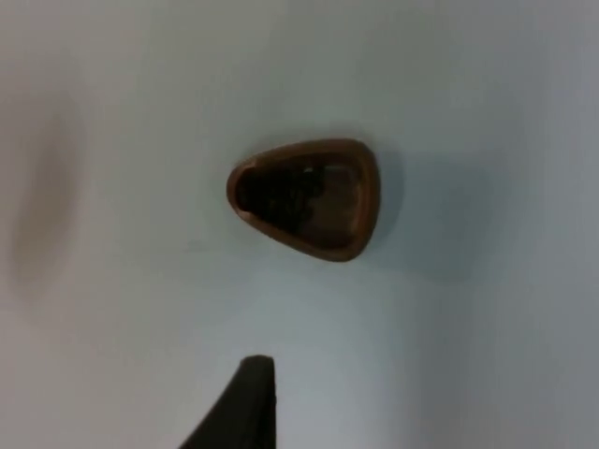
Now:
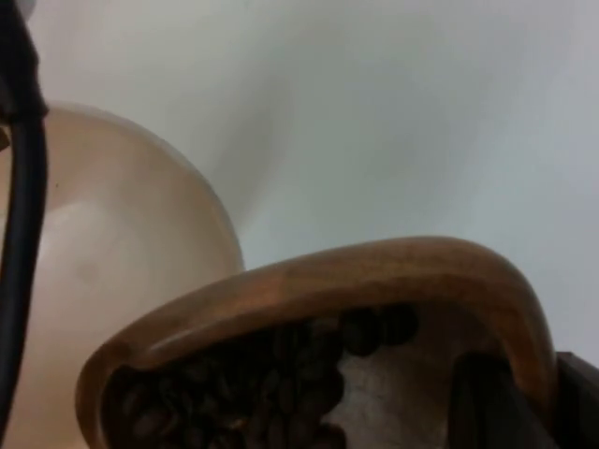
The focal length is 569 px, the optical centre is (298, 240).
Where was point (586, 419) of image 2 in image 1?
on the gripper
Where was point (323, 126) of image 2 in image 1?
[126, 73]
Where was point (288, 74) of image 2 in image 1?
[76, 39]
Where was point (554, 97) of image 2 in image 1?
out of view
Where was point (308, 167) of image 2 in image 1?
[127, 117]
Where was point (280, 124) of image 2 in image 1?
[86, 88]
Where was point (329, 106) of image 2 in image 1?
[124, 52]
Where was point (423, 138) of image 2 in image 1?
[224, 44]
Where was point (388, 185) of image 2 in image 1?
[209, 102]
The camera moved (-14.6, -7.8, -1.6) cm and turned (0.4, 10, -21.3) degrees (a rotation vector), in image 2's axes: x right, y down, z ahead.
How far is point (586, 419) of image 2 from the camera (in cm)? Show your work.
Same point in image 1: it moves with the camera, so can't triangulate
Estimated depth ≈ 10.3 cm
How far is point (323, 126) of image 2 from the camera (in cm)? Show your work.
Same point in image 1: (126, 73)
Lens distortion: small
With the camera's turn undone = (126, 73) rotated by (-0.4, -10, 21.3) degrees = (92, -6)
Shift in x = 92 − 323 = -231 px
Pixels from centre = 92 − 298 = -206 px
Depth = (focal length × move right − pixels from centre × move ahead) / shift = (569 × (-14.6) − (-206) × (-1.6)) / (-231) = (-8307.4 − 329.6) / (-231) = -8637 / (-231) = 37.4 cm
